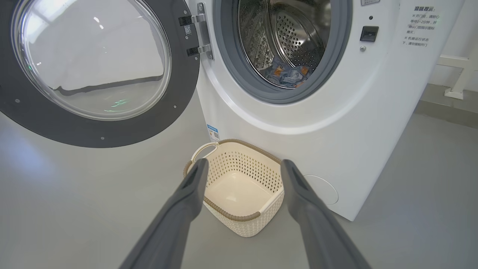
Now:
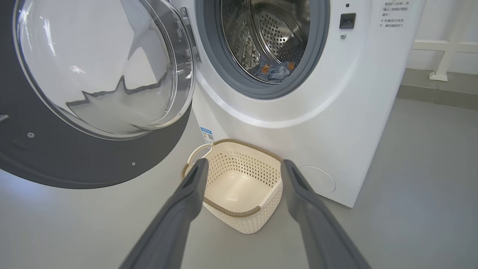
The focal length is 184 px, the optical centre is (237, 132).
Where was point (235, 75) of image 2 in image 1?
[246, 76]
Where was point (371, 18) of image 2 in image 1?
[394, 33]
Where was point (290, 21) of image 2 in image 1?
[308, 25]
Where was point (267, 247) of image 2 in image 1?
[264, 252]
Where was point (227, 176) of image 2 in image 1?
[229, 176]
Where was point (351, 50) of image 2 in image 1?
[370, 63]
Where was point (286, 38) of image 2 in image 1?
[302, 41]
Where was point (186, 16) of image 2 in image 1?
[202, 12]
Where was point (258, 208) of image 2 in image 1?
[258, 214]
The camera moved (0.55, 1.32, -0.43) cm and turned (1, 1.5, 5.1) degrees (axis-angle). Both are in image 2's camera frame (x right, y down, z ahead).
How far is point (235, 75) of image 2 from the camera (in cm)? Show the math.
Same point in image 1: (246, 76)
Lens distortion: small
Without the rotation = (246, 76) rotated by (-1, -1.5, -5.1) degrees = (236, 79)
Parallax in y = 79 - 75 = 4 px, too small to triangulate
Estimated depth: about 51.1 cm
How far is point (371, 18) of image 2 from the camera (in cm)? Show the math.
Same point in image 1: (394, 33)
Lens distortion: too large to triangulate
Estimated depth: about 24.6 cm
